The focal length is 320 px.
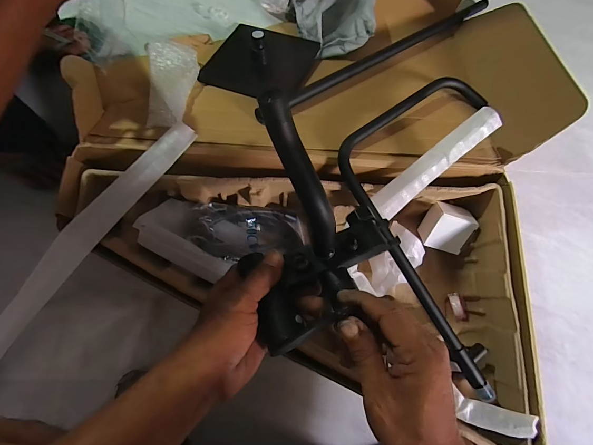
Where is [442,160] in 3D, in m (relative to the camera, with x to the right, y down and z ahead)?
(0.233, -0.100, 0.512)

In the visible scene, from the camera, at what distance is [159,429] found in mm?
249

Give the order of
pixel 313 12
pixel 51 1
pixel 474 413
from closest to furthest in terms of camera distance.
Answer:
pixel 51 1 → pixel 474 413 → pixel 313 12

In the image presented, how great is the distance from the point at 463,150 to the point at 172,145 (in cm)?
46.3

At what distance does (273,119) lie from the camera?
24.8 centimetres

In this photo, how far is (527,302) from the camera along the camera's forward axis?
50.4cm

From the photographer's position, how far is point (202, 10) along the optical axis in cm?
73.8

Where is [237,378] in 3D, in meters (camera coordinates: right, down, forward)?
(-0.053, 0.140, 0.292)

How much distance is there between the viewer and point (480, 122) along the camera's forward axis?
503 mm

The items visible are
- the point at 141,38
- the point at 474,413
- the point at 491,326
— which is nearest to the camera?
the point at 474,413

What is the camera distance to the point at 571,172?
737mm

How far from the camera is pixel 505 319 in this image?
523mm

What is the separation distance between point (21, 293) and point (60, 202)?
0.150 meters

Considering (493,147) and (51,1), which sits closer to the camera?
(51,1)

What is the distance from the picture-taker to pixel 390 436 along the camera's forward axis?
0.248 meters

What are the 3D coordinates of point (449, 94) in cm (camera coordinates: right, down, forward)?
(30.2, -25.4, 62.7)

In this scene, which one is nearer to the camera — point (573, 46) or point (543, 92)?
point (543, 92)

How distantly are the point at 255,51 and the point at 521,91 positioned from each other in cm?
51.3

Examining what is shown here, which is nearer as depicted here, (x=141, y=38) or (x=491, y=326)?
(x=491, y=326)

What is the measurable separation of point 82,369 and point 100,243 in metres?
0.242

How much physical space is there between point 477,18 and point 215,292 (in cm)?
83.1

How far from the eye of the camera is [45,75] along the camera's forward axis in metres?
0.656

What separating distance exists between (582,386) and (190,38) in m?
1.083
